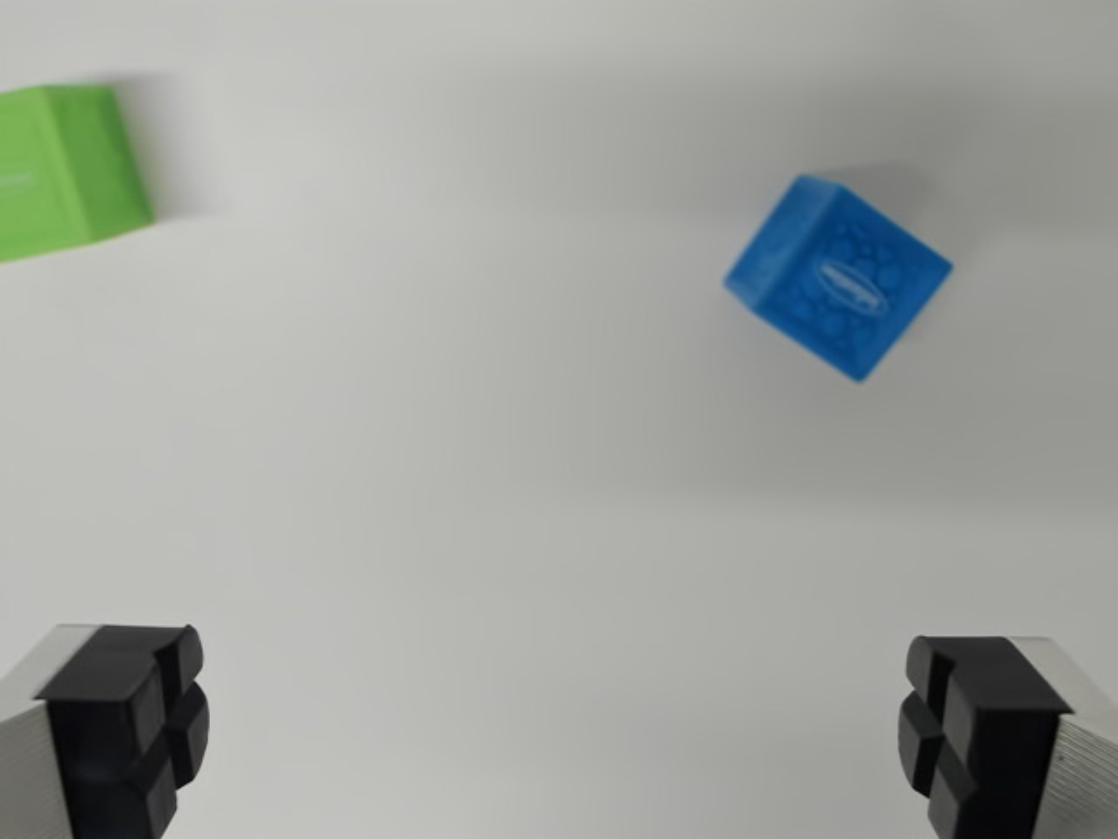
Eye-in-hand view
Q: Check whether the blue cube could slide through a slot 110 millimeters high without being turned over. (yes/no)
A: Yes.
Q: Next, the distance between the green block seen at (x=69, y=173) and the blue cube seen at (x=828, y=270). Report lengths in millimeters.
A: 269 millimeters.
